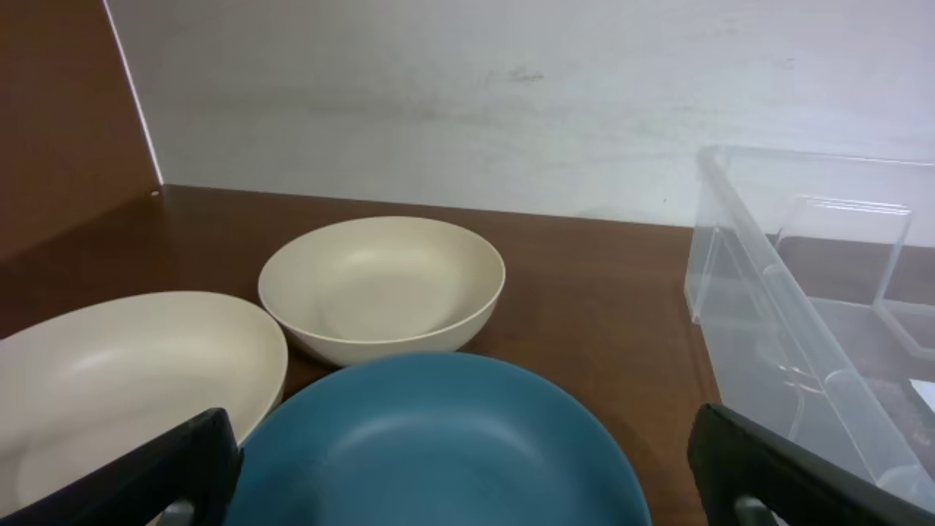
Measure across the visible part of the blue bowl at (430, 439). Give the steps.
Real size ≈ 18.8 cm
Edges: (249, 439), (611, 439)
Size in pixels = 611 - 249 = 362 px
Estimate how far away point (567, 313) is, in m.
0.431
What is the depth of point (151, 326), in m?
0.349
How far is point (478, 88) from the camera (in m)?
0.562
